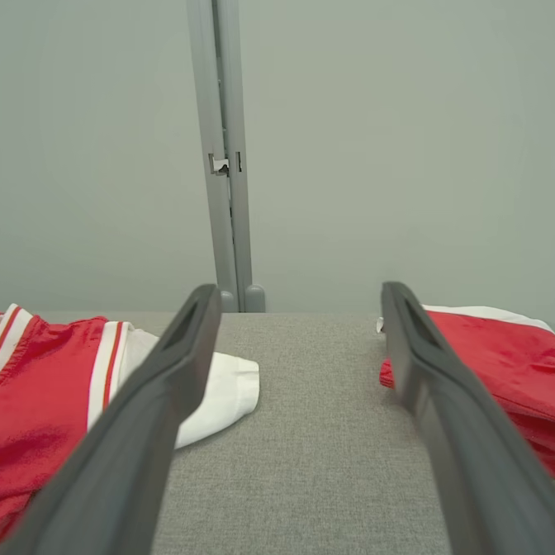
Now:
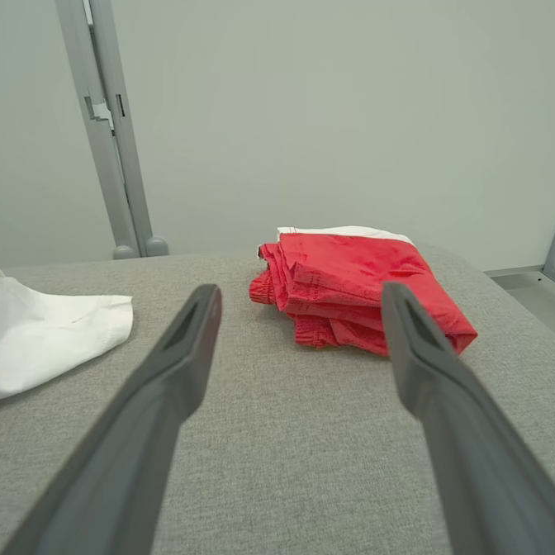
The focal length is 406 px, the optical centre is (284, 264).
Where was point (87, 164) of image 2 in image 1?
[200, 214]
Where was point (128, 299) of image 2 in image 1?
[255, 367]
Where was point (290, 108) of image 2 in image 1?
[399, 168]
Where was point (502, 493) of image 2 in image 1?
on the gripper
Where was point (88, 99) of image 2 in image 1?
[211, 155]
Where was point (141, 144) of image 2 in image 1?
[251, 198]
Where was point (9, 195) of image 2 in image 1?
[128, 237]
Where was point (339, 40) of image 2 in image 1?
[455, 104]
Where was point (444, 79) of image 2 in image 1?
out of view
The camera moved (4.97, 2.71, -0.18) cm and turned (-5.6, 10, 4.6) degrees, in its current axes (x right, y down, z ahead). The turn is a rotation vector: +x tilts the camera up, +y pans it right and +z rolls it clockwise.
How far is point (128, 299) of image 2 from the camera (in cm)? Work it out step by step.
Same point in image 1: (255, 367)
Lens distortion: small
Without the rotation = (255, 367) rotated by (5.6, -10, -4.6) degrees = (190, 333)
Disparity in x = 190 - 128 = 62 px
Pixels from centre = 190 - 284 = -94 px
Depth = (focal length * move right - pixels from centre * move ahead) / disparity = (406 * 4.97 - (-94) * (-0.18)) / 62 = (2017.82 - 16.92) / 62 = 2000.9 / 62 = 32.3 cm
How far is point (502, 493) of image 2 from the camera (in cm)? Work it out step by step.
Same point in image 1: it moves with the camera, so can't triangulate
Depth by eye: about 5.6 cm
